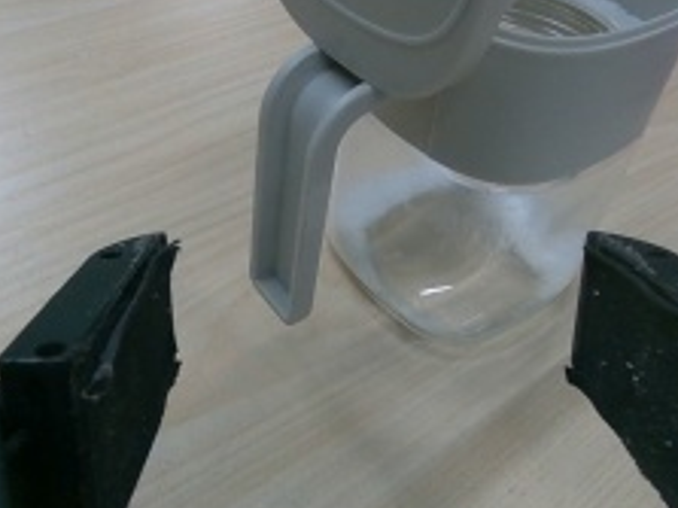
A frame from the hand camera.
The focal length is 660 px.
How far from the camera would you say the spot at pixel (144, 34) is? Measure in meters. 0.327 metres
How much more remote from the camera is the spot at pixel (469, 330) than the grey handle at pixel (287, 199)? Measure in meters. 0.051 metres
Estimate depth: the spot at pixel (378, 360). Measure in meters. 0.202 metres
Do you think the spot at pixel (460, 211) or the spot at pixel (193, 336) is closer to the camera? The spot at pixel (193, 336)
Estimate the distance between the camera and the spot at pixel (199, 418). Measure in meters. 0.184 metres
What is the depth value of the spot at pixel (433, 187)? Measure in meters. 0.256 metres
